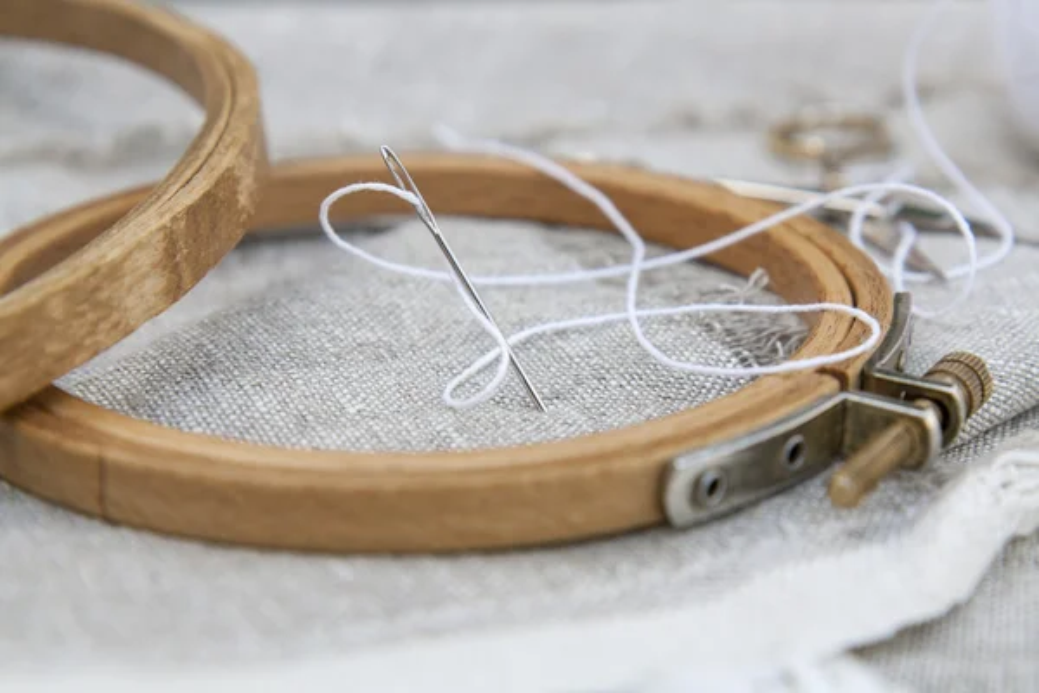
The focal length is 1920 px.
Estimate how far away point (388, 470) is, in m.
0.243
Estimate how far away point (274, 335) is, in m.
0.287
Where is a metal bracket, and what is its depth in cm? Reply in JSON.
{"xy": [814, 437], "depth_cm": 25.2}
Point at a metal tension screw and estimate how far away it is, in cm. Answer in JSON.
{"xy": [903, 435], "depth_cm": 24.9}
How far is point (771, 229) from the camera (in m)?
0.299
